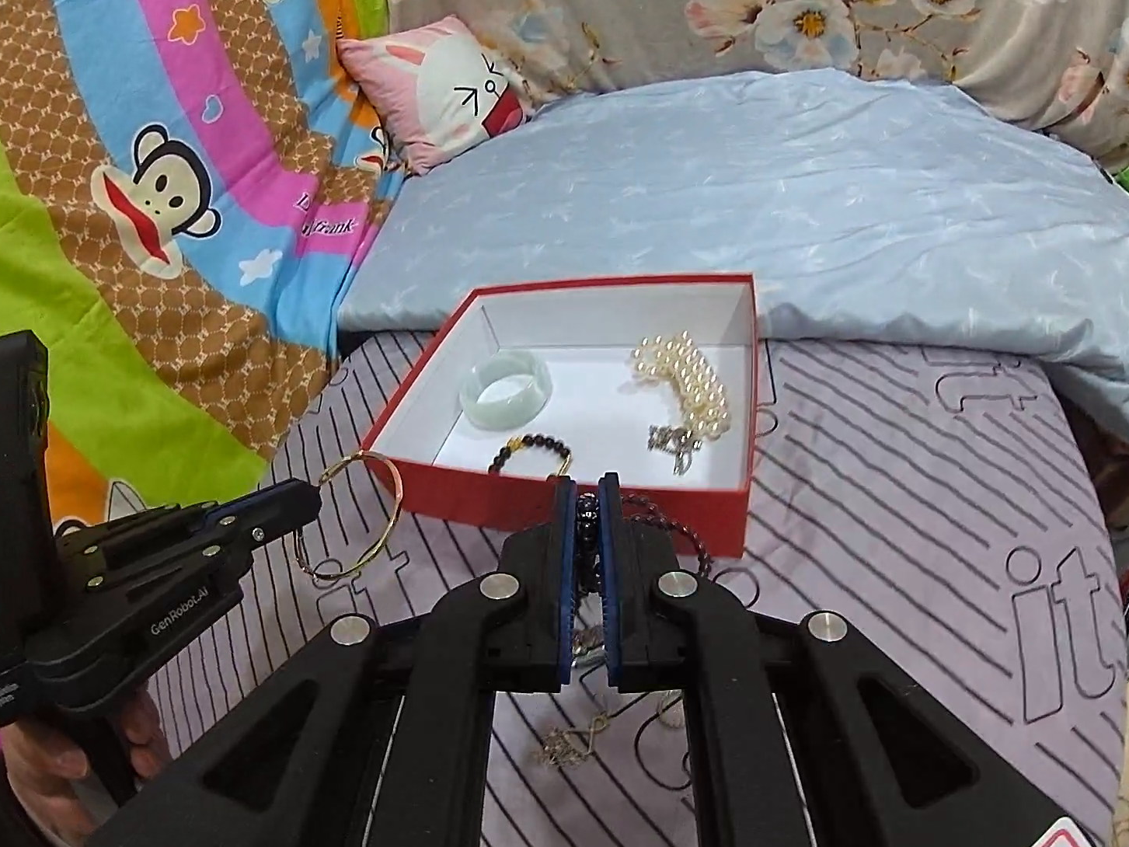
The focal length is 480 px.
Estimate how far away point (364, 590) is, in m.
0.267
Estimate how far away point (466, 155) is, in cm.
86.6
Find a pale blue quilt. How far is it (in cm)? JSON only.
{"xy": [881, 210], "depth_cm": 41.4}
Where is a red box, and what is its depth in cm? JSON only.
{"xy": [583, 325], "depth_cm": 38.9}
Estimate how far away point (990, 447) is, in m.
0.229
